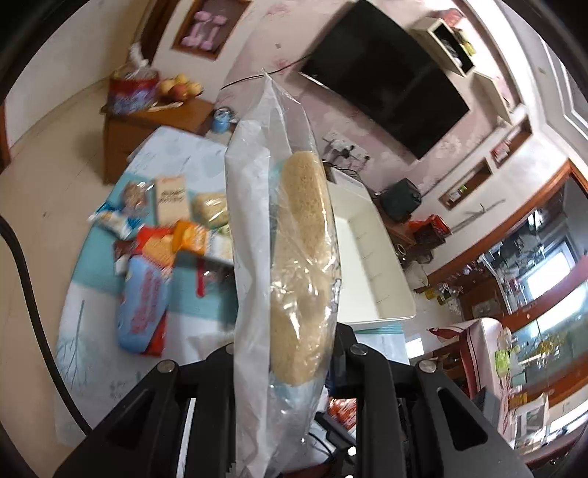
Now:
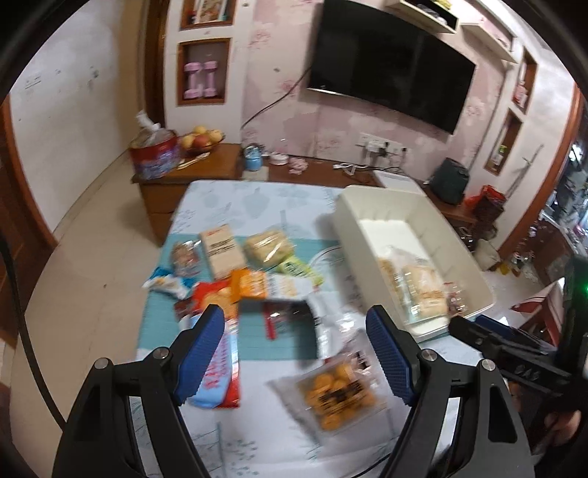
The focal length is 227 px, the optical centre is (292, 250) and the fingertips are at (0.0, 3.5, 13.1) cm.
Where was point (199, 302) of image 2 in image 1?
[140, 244]
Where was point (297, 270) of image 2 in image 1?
[237, 236]
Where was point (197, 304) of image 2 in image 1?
[138, 246]
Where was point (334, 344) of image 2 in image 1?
[260, 314]
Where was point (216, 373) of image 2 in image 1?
[144, 319]
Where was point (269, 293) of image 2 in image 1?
[208, 251]
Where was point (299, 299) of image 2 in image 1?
[234, 263]
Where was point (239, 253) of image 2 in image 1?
[187, 207]
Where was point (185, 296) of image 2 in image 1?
[127, 236]
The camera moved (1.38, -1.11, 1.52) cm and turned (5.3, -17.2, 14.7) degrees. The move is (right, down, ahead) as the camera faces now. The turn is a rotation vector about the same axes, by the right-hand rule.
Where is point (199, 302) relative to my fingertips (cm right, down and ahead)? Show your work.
Match in image 1: (140, 244)
Lens distortion: too large to triangulate
Depth by eye ≈ 26.5 cm
Right of the camera ≈ -11.8 cm
Down from the camera ≈ 6.7 cm
Offset = (right, down, depth) − fingertips = (-11.8, 6.7, 26.5) − (0.0, 3.5, 13.1) = (-11.8, 3.2, 13.4) cm
Would the fingertips close on that exact spot? no
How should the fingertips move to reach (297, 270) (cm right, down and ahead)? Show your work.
Match in image 1: (237, 236)
Lens distortion: small
With the camera's turn undone = (237, 236) rotated by (-5.3, 17.2, -14.7) degrees = (306, 262)
Disparity in x = 306 − 297 = 9 px, too small to triangulate
Depth by eye ≈ 36.3 cm
Right of the camera = (x − centre x) × depth / focal length = (297 − 292) × 36.3 / 227 = 0.8 cm
Down from the camera = (y − centre y) × depth / focal length = (270 − 250) × 36.3 / 227 = 3.2 cm
Offset = (right, down, depth) − fingertips = (0.8, 3.2, 36.3) − (0.0, 3.5, 13.1) = (0.8, -0.3, 23.2) cm
Would the fingertips close on that exact spot? no
